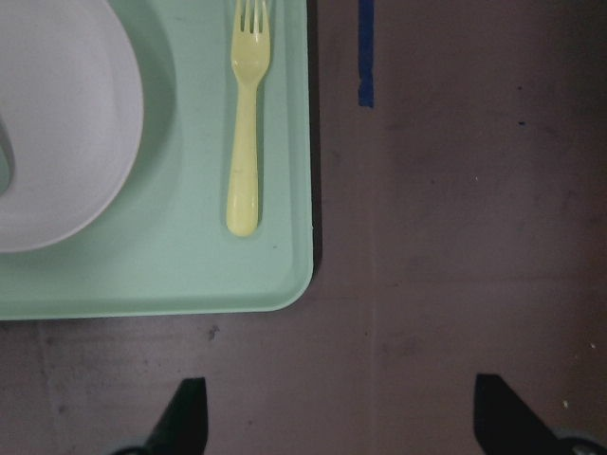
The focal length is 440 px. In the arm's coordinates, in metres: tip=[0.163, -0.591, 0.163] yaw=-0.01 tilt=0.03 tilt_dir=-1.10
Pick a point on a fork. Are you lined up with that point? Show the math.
Fork: pixel (249, 40)
Spot straight below the gripper: (320, 277)
Gap right in the image ≈ -0.043 m
Gap up in the image ≈ 0.164 m
Image right, in the arm's axes = (cos(yaw), sin(yaw)) = (cos(-0.01), sin(-0.01)) = (1.000, -0.010)
Image up, in the arm's axes = (-sin(yaw), cos(yaw)) = (0.010, 1.000)
Move = gap right × image right + gap up × image up = -0.043 × (1.000, -0.010) + 0.164 × (0.010, 1.000) = (-0.041, 0.164) m
Goal = tip + move = (0.163, -0.591) + (-0.041, 0.164) = (0.122, -0.427) m
Length of the move = √((-0.041)² + 0.164²) = 0.169 m
Lined up (within 0.02 m)? 0.169 ≥ 0.02, so no
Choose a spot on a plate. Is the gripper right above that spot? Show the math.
Plate: pixel (70, 81)
Spot straight below the gripper: (320, 277)
Gap right in the image ≈ -0.163 m
Gap up in the image ≈ 0.141 m
Image right, in the arm's axes = (cos(yaw), sin(yaw)) = (cos(-0.01), sin(-0.01)) = (1.000, -0.010)
Image up, in the arm's axes = (-sin(yaw), cos(yaw)) = (0.010, 1.000)
Move = gap right × image right + gap up × image up = -0.163 × (1.000, -0.010) + 0.141 × (0.010, 1.000) = (-0.162, 0.143) m
Goal = tip + move = (0.163, -0.591) + (-0.162, 0.143) = (0.001, -0.448) m
Length of the move = √((-0.162)² + 0.143²) = 0.216 m
Lined up (within 0.02 m)? 0.216 ≥ 0.02, so no
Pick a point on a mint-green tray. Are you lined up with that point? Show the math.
Mint-green tray: pixel (158, 255)
Spot straight below the gripper: (320, 277)
Gap right in the image ≈ -0.116 m
Gap up in the image ≈ 0.020 m
Image right, in the arm's axes = (cos(yaw), sin(yaw)) = (cos(-0.01), sin(-0.01)) = (1.000, -0.010)
Image up, in the arm's axes = (-sin(yaw), cos(yaw)) = (0.010, 1.000)
Move = gap right × image right + gap up × image up = -0.116 × (1.000, -0.010) + 0.020 × (0.010, 1.000) = (-0.116, 0.021) m
Goal = tip + move = (0.163, -0.591) + (-0.116, 0.021) = (0.047, -0.570) m
Length of the move = √((-0.116)² + 0.021²) = 0.118 m
Lined up (within 0.02 m)? 0.118 ≥ 0.02, so no
